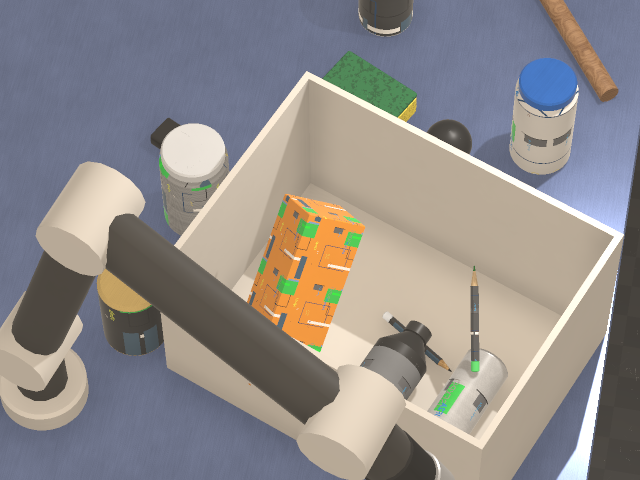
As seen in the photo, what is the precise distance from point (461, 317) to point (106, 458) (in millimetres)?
435

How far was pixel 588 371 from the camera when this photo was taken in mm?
2979

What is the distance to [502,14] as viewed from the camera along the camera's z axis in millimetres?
3232

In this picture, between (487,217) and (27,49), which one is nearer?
(487,217)

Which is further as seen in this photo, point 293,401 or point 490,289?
point 490,289

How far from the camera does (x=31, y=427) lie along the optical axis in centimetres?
293.7

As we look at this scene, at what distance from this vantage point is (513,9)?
3.236m

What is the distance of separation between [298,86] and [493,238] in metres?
0.280

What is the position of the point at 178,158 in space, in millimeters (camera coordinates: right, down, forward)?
(-159, -91, 2965)

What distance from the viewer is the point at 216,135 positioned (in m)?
2.980

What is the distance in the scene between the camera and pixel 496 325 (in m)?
3.006

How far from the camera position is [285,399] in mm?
2497

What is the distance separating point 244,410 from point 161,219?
27.1 centimetres

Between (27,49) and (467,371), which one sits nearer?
(467,371)

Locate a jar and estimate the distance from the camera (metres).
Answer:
[543, 116], 3.000 metres

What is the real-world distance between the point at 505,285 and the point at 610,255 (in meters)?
0.251

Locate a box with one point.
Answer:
[306, 267]

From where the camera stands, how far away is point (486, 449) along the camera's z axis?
8.873ft

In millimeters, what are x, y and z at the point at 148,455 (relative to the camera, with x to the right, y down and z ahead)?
(-190, 239, 2928)
